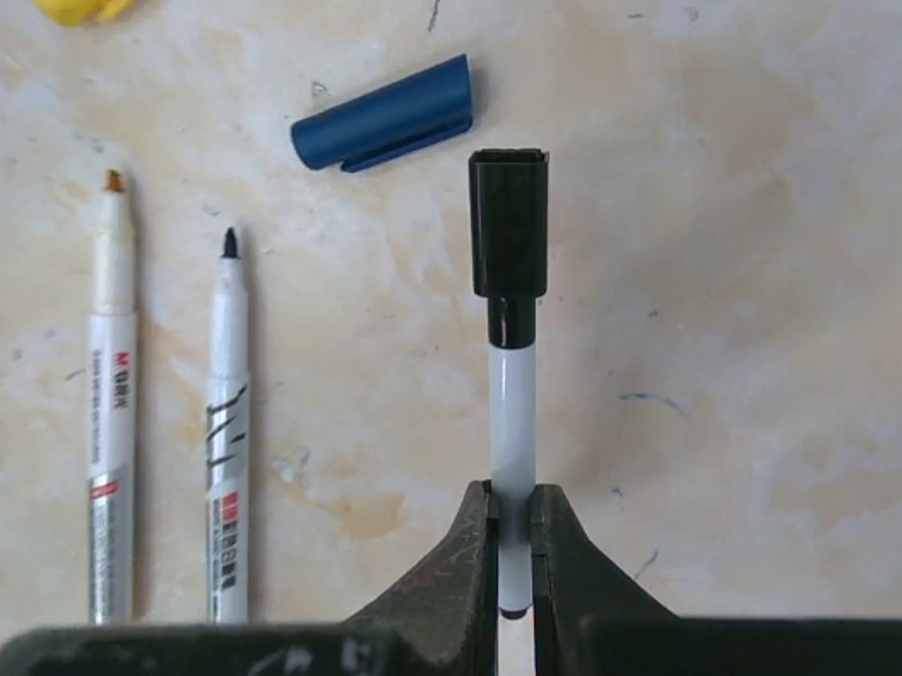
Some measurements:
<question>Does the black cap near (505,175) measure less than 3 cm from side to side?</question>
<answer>yes</answer>
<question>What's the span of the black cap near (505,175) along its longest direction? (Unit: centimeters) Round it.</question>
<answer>3 cm</answer>
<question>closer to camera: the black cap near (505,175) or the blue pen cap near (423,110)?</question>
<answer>the black cap</answer>
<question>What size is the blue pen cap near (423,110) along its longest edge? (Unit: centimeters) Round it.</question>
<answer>4 cm</answer>
